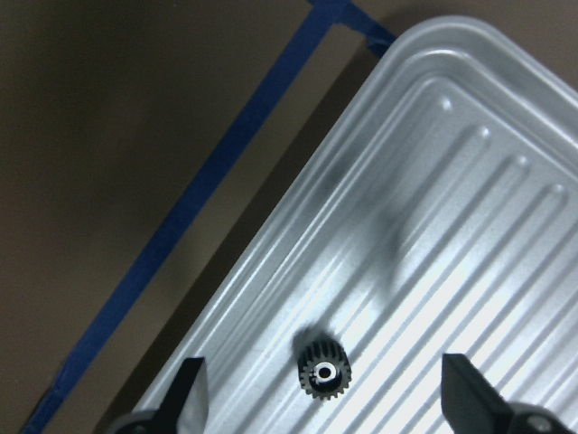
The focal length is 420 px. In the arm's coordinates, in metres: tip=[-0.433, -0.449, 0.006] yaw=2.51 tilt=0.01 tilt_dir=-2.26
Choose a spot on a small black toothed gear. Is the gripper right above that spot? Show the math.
Small black toothed gear: pixel (323, 365)
Going straight down, the gripper lands at: (320, 363)
Offset right in the image ~ 0.001 m
Offset up in the image ~ -0.002 m
Image right, in the arm's axes = (cos(yaw), sin(yaw)) = (cos(2.51), sin(2.51)) = (-0.807, 0.590)
Image up, in the arm's axes = (-sin(yaw), cos(yaw)) = (-0.590, -0.807)
Move = offset right * image right + offset up * image up = 0.001 * (-0.807, 0.590) + (-0.002) * (-0.590, -0.807) = (0.000, 0.002) m
Target = tip + move = (-0.433, -0.449) + (0.000, 0.002) = (-0.433, -0.447) m
Length of the move = sqrt(0.000**2 + 0.002**2) = 0.002 m
Lined up (within 0.02 m)? 0.002 < 0.02, so yes
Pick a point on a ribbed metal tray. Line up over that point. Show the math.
Ribbed metal tray: pixel (420, 241)
Going straight down, the gripper lands at: (320, 363)
Offset right in the image ~ 0.041 m
Offset up in the image ~ 0.045 m
Image right, in the arm's axes = (cos(yaw), sin(yaw)) = (cos(2.51), sin(2.51)) = (-0.807, 0.590)
Image up, in the arm's axes = (-sin(yaw), cos(yaw)) = (-0.590, -0.807)
Move = offset right * image right + offset up * image up = 0.041 * (-0.807, 0.590) + 0.045 * (-0.590, -0.807) = (-0.060, -0.012) m
Target = tip + move = (-0.433, -0.449) + (-0.060, -0.012) = (-0.493, -0.461) m
Length of the move = sqrt((-0.060)**2 + (-0.012)**2) = 0.061 m
Lined up before the move (within 0.02 m)? 0.061 >= 0.02, so no
